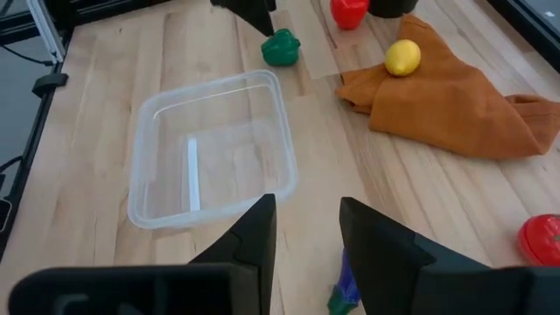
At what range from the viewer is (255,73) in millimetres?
337

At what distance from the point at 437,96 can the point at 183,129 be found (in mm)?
315

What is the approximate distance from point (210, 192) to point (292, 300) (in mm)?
154

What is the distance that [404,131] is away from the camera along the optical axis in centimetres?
33.1

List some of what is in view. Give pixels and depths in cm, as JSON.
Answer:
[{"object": "pepper", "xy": [280, 47], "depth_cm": 40.4}]

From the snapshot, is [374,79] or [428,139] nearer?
[428,139]

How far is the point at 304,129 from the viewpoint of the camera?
37.1 cm

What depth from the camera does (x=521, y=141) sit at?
284 mm

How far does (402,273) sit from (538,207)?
31.7 cm

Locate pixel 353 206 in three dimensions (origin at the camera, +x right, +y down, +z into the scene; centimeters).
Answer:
(2.6, 1.6, 9.8)

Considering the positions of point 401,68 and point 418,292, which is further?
point 401,68

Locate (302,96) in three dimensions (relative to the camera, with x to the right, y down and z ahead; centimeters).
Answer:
(3.3, -9.0, 39.9)

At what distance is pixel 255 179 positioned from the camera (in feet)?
1.133

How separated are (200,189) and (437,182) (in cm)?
27.3

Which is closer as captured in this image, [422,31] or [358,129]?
[358,129]

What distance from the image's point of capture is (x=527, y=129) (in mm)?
281

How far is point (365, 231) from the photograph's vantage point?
8.6cm

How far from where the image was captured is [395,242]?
71mm
